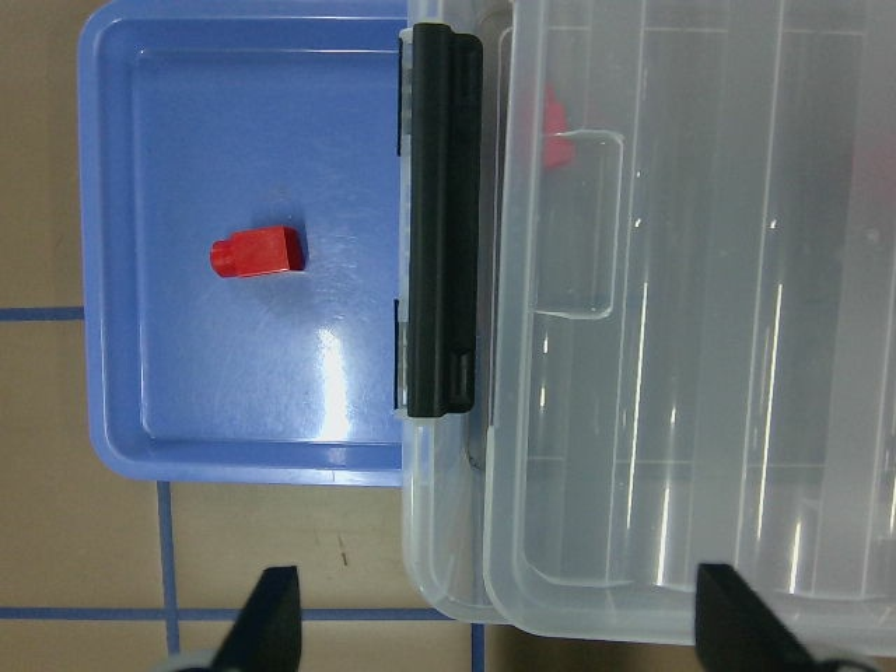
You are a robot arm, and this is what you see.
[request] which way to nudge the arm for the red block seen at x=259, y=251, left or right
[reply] Left.
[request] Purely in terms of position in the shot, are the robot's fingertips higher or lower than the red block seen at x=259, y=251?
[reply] Lower.
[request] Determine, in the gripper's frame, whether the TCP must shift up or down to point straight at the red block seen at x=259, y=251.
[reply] Up.
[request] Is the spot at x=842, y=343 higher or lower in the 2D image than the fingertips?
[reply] Higher.
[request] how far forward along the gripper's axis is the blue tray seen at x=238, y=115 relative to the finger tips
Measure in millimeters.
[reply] 328mm.
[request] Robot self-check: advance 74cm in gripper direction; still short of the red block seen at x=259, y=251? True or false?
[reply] False.
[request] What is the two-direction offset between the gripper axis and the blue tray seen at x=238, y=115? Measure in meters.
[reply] Left: 0.167m / up: 0.185m.
